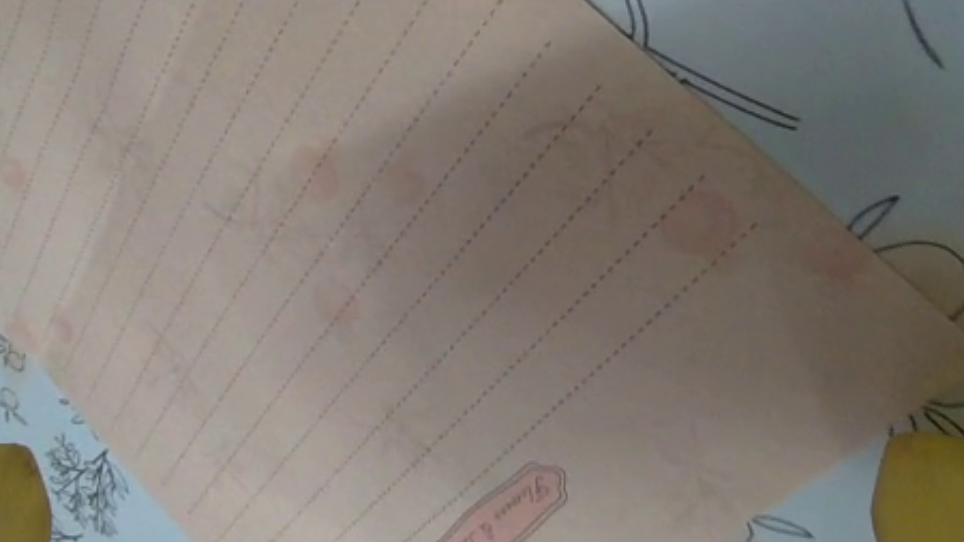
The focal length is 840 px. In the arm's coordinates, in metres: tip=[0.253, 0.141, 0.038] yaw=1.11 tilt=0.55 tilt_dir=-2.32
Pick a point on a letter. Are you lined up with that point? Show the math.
Letter: pixel (339, 185)
Going straight down, the gripper lands at: (556, 373)
Error right in the picture ~ -0.033 m
Error up in the picture ~ 0.022 m
Picture right, in the arm's axes = (cos(yaw), sin(yaw)) = (cos(1.11), sin(1.11)) = (0.445, 0.896)
Picture up, in the arm's axes = (-sin(yaw), cos(yaw)) = (-0.896, 0.445)
Move = error right * picture right + error up * picture up = -0.033 * (0.445, 0.896) + 0.022 * (-0.896, 0.445) = (-0.034, -0.020) m
Goal = tip + move = (0.253, 0.141) + (-0.034, -0.020) = (0.219, 0.121) m
Length of the move = sqrt((-0.034)**2 + (-0.020)**2) = 0.039 m
Lined up (within 0.02 m)? 0.039 >= 0.02, so no
